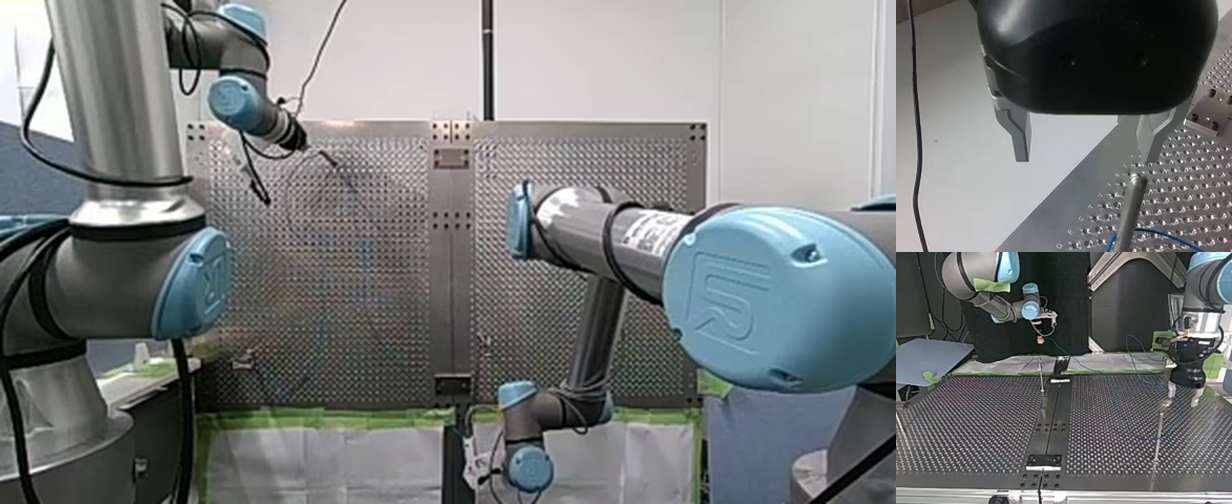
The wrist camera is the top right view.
(1) Can you tell how far the surface at x=938, y=208 is from the camera? In cm, please. Tell me briefly.
Solution: 114.4 centimetres from the camera.
(2) Which is closer to where the photo was taken from, the surface at x=1230, y=145 or the surface at x=1049, y=187? Answer in a sentence.
Solution: The surface at x=1230, y=145 is closest.
(3) i need the depth for the surface at x=960, y=208
In cm, please. Answer in a sentence.
Solution: That's 114.0 centimetres.
(4) I want the depth gap: how far behind the surface at x=1108, y=226 is the surface at x=982, y=148? In cm, please. Answer in a sentence.
Solution: The gap is 101.1 centimetres.
(5) distance from the surface at x=982, y=148 to the surface at x=938, y=208? In cm, please. Tell me briefly.
Solution: Around 31.1 centimetres.
(6) Range to the surface at x=1090, y=211? In cm, please. Tell me briefly.
Solution: 35.9 centimetres or so.
(7) How far is the surface at x=1049, y=187 to the surface at x=1230, y=145? In cm, please. Tell me briefly.
Solution: Looks like 86.4 centimetres.
